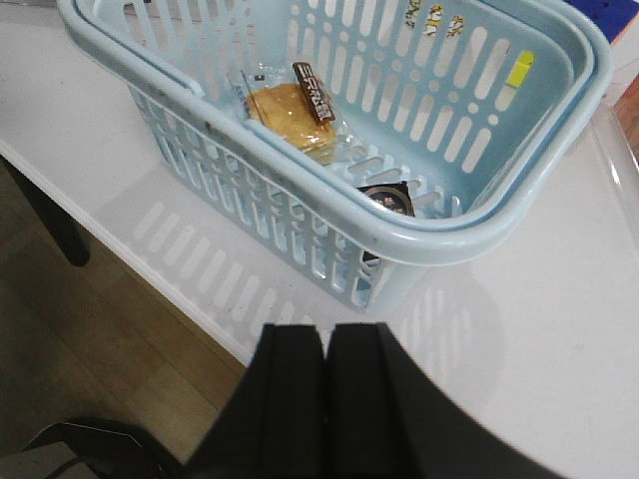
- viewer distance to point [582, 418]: 37.4 cm.
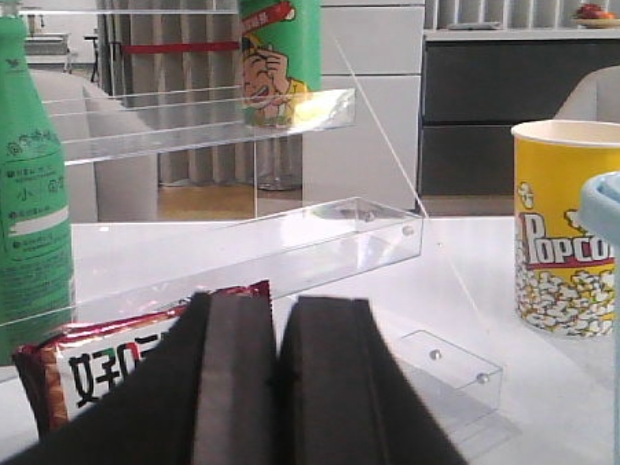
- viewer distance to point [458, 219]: 95.9 cm.
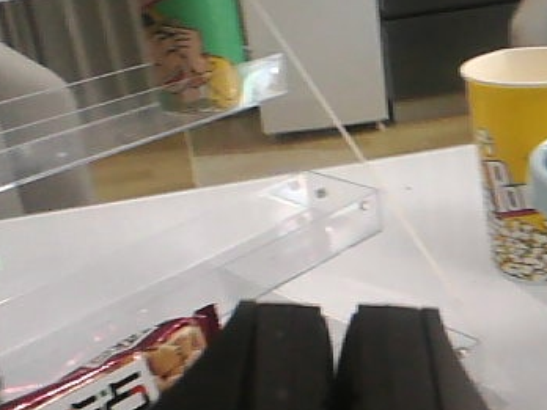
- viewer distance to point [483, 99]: 59.4 cm.
